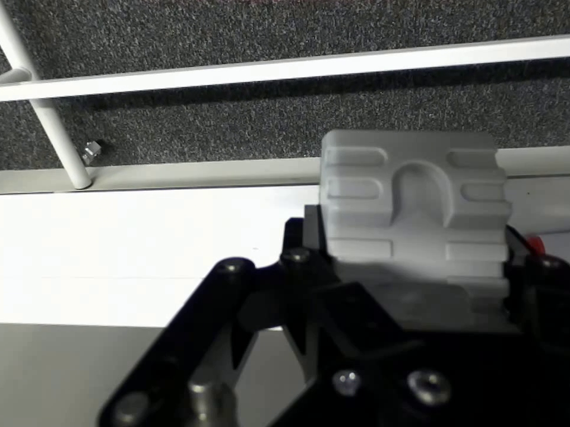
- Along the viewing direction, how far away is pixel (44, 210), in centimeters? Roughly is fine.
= 27
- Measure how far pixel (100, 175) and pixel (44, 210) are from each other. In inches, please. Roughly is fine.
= 33
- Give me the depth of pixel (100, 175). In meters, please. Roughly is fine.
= 1.04
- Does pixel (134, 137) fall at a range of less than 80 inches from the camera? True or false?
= True
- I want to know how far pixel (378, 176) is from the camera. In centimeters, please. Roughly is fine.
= 15
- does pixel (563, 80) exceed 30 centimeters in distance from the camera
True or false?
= True
